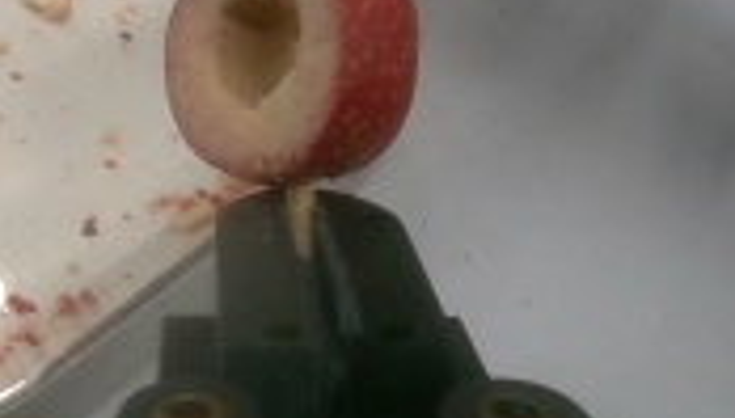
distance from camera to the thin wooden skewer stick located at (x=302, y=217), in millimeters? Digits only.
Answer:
103
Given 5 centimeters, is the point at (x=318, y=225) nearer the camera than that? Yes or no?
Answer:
no
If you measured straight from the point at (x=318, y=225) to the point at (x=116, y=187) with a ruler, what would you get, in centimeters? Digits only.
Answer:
7
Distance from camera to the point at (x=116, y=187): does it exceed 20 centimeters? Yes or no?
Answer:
no
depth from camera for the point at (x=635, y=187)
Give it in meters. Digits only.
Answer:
0.25
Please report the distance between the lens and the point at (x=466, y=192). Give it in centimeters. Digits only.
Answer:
22
